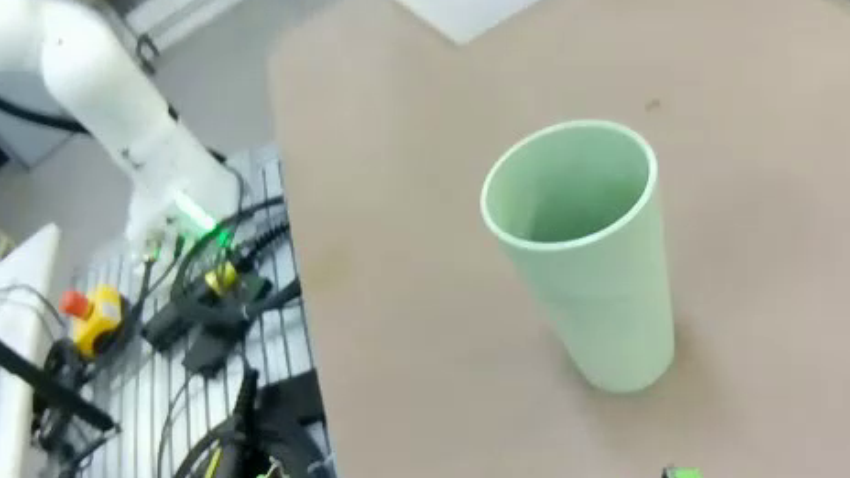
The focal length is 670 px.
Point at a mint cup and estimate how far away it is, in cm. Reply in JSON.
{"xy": [568, 198], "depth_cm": 36.5}
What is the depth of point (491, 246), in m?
0.53
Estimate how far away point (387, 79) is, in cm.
74.8
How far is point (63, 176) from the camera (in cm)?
309.4
